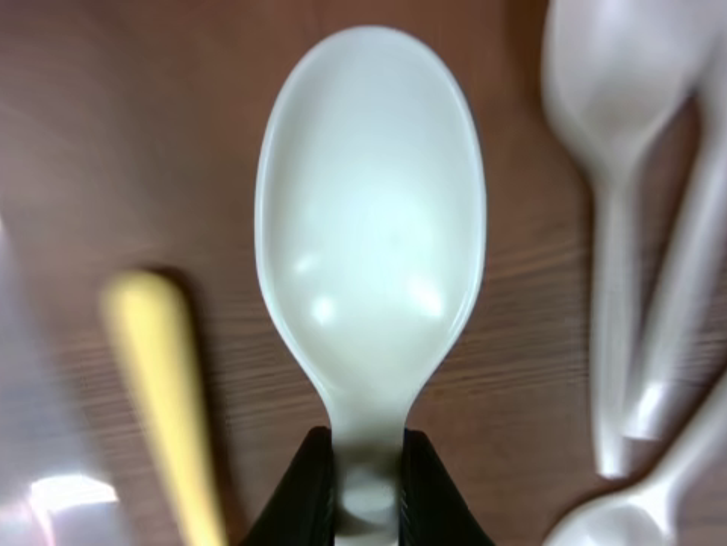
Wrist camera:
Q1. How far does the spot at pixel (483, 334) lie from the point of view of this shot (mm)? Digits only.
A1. 159

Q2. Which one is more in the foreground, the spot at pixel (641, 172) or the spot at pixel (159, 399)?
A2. spot at pixel (641, 172)

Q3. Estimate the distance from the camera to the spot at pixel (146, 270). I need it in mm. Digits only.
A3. 158

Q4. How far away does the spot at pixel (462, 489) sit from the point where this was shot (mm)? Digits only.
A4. 174

